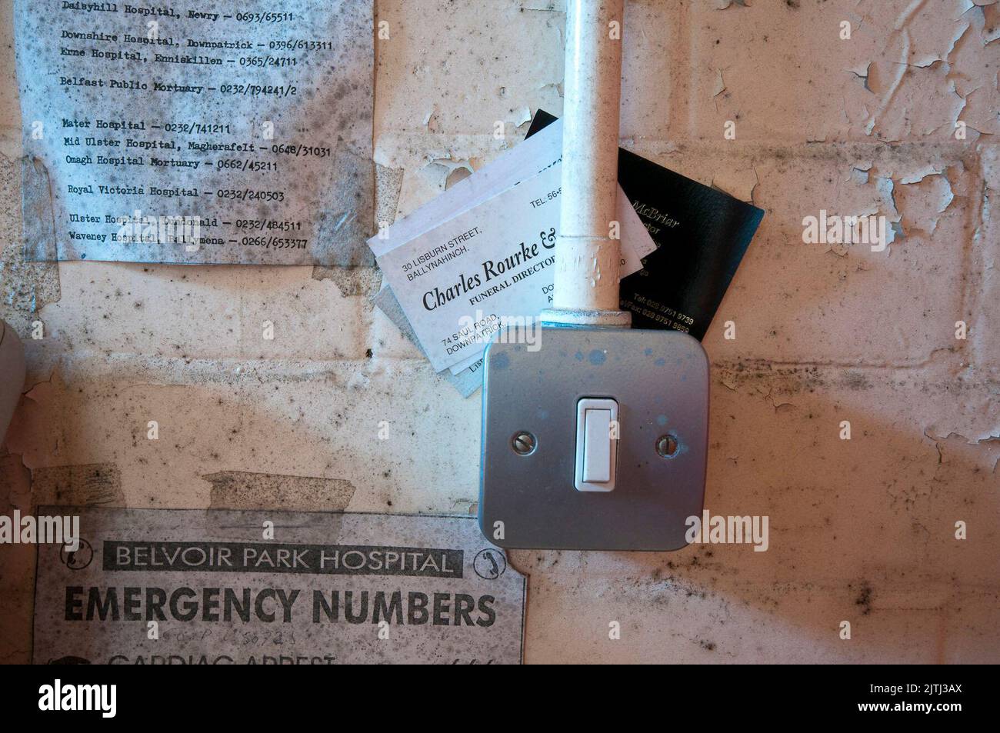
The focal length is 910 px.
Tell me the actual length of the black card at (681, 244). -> 10.6 cm.
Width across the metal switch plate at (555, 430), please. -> 8.7 cm.
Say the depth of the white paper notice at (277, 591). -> 37.3 cm.
